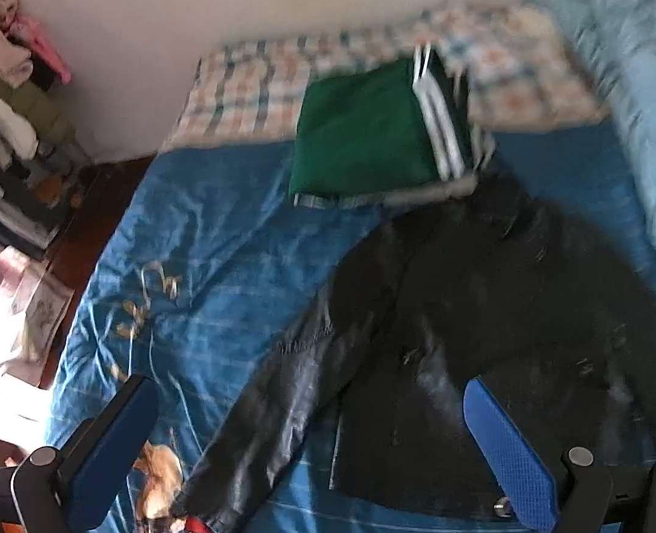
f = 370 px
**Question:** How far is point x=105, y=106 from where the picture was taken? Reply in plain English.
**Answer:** Estimated at 142.2cm.

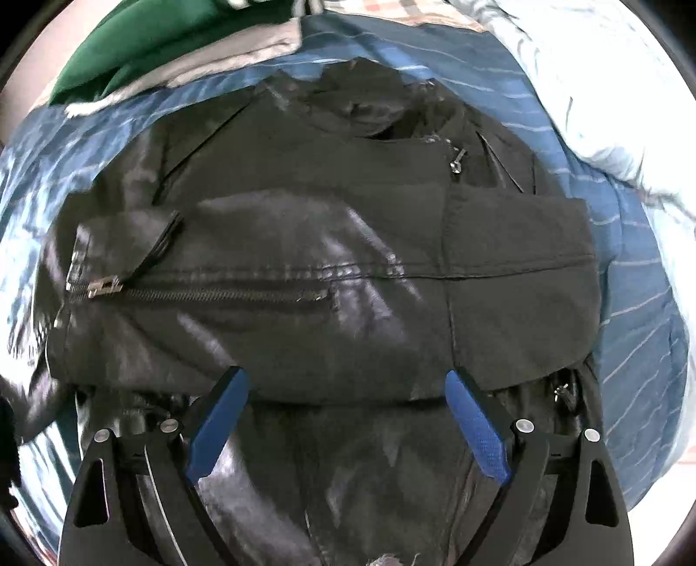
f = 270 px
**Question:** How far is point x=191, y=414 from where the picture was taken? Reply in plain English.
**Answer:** Estimated at 7.3cm.

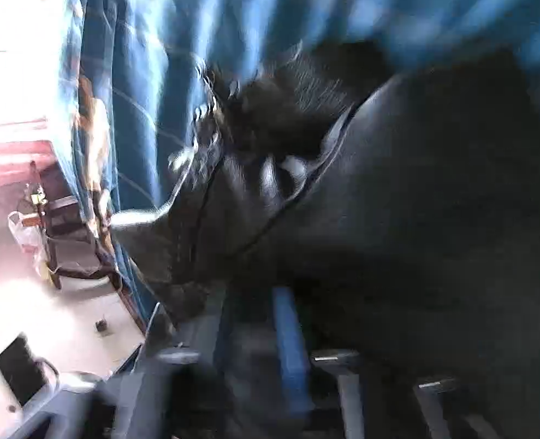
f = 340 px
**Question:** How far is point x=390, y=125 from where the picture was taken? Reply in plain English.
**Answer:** Estimated at 8.3cm.

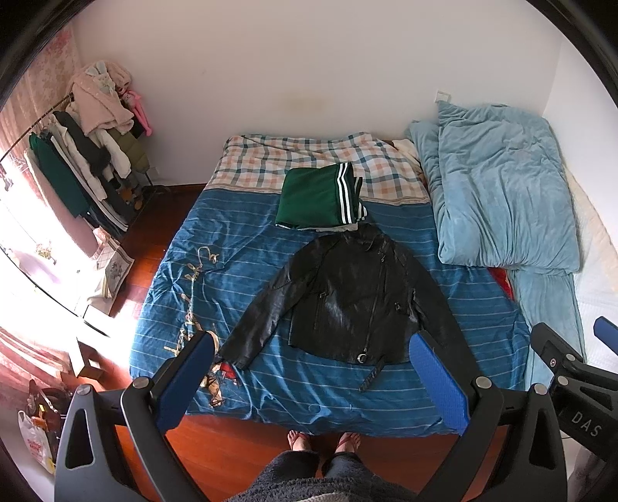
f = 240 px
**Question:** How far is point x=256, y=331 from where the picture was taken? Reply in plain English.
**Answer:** Estimated at 73.3cm.

